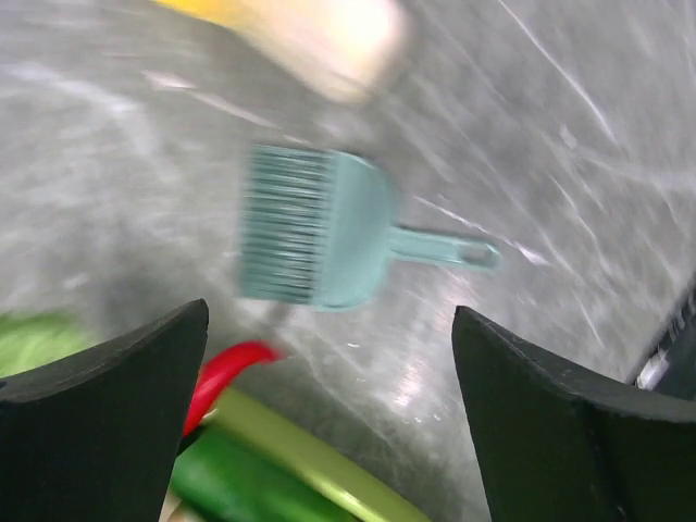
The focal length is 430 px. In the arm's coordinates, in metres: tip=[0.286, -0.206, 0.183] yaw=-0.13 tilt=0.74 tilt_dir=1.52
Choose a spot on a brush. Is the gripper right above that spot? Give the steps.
Brush: pixel (315, 228)
Where the gripper would land: (358, 253)
Offset right in the image ≈ -0.033 m
Offset up in the image ≈ 0.018 m
Image right, in the arm's axes = (cos(yaw), sin(yaw)) = (cos(-0.13), sin(-0.13)) = (0.992, -0.130)
Image up, in the arm's axes = (-sin(yaw), cos(yaw)) = (0.130, 0.992)
Move = offset right · image right + offset up · image up = -0.033 · (0.992, -0.130) + 0.018 · (0.130, 0.992) = (-0.030, 0.022) m
Target = tip + move = (0.286, -0.206) + (-0.030, 0.022) = (0.256, -0.184) m
Distance to move = √((-0.030)² + 0.022²) = 0.037 m
Lined up (within 0.02 m)? 0.037 ≥ 0.02, so no
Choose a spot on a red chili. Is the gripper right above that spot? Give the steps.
Red chili: pixel (228, 375)
Where the gripper would land: (358, 253)
Offset right in the image ≈ -0.066 m
Offset up in the image ≈ -0.058 m
Image right, in the arm's axes = (cos(yaw), sin(yaw)) = (cos(-0.13), sin(-0.13)) = (0.992, -0.130)
Image up, in the arm's axes = (-sin(yaw), cos(yaw)) = (0.130, 0.992)
Move = offset right · image right + offset up · image up = -0.066 · (0.992, -0.130) + (-0.058) · (0.130, 0.992) = (-0.073, -0.049) m
Target = tip + move = (0.286, -0.206) + (-0.073, -0.049) = (0.213, -0.255) m
Distance to move = √((-0.073)² + (-0.049)²) = 0.088 m
Lined up (within 0.02 m)? 0.088 ≥ 0.02, so no
